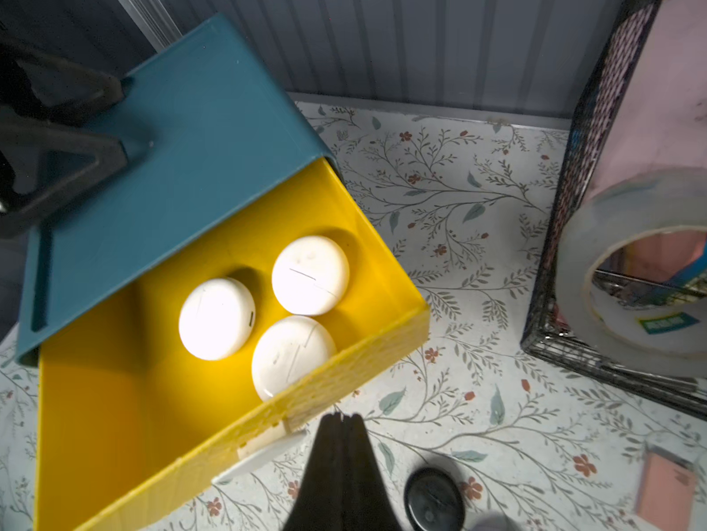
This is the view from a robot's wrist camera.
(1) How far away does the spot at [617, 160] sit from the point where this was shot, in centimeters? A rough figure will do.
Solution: 22
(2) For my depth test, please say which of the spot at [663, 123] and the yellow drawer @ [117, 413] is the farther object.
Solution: spot at [663, 123]
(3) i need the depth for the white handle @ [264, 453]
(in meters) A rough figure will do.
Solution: 0.13
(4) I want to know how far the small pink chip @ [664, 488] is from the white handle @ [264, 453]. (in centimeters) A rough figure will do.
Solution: 29
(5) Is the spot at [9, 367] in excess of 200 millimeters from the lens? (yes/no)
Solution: yes
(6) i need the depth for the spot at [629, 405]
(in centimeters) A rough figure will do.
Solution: 26
